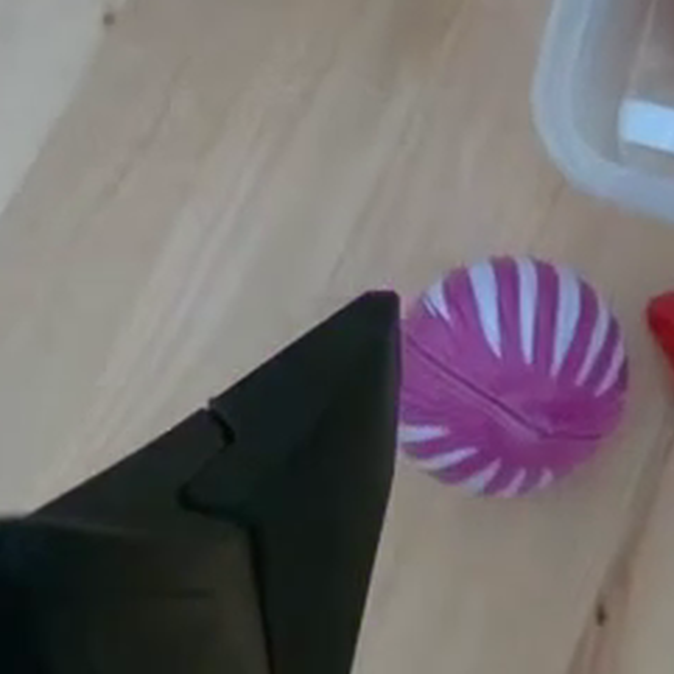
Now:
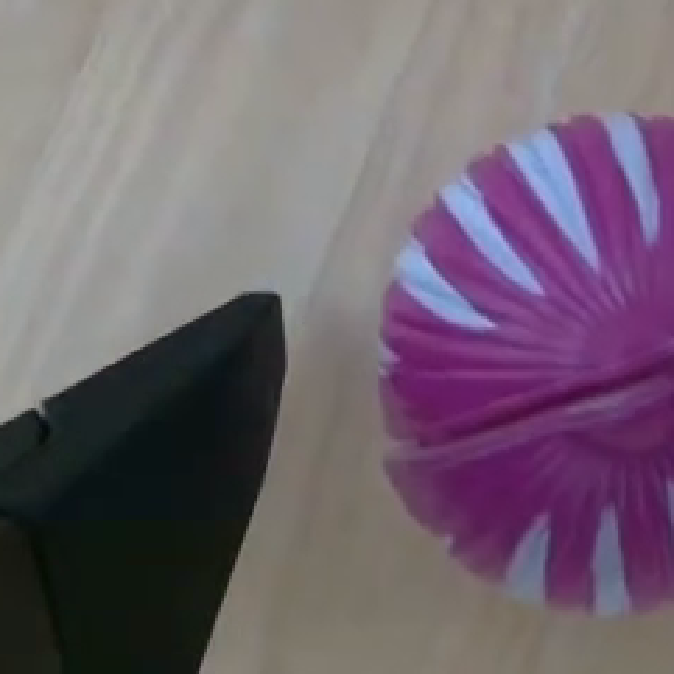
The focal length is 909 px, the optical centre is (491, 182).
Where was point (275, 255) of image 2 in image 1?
[314, 247]
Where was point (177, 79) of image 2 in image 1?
[267, 150]
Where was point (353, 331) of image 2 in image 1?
[354, 288]
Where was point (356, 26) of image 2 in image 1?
[365, 126]
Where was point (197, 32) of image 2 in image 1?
[279, 125]
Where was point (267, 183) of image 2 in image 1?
[312, 208]
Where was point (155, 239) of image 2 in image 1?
[250, 235]
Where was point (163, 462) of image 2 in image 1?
on the gripper
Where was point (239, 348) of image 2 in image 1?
on the gripper
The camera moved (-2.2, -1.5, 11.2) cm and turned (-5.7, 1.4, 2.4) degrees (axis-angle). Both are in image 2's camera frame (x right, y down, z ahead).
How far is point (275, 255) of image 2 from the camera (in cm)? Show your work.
In image 1: (314, 247)
Lens distortion: small
With the camera's turn undone = (314, 247) rotated by (5.7, -1.4, -2.4) degrees = (292, 164)
Parallax in y = 164 - 255 = -91 px
Pixels from centre = 164 - 182 = -18 px
Depth = (focal length * move down - pixels from centre * move ahead) / parallax = (909 * (-1.5) - (-18) * 11.2) / (-91) = (-1363.5 - (-201.6)) / (-91) = -1161.9 / (-91) = 12.8 cm
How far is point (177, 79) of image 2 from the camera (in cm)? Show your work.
In image 1: (267, 150)
Lens distortion: small
With the camera's turn undone = (267, 150) rotated by (5.7, -1.4, -2.4) degrees = (238, 68)
Parallax in x = 238 - 177 = 61 px
Pixels from centre = 238 - 491 = -253 px
Depth = (focal length * move right - pixels from centre * move ahead) / parallax = (909 * (-2.2) - (-253) * 11.2) / 61 = (-1999.8 - (-2833.6)) / 61 = 833.8 / 61 = 13.7 cm
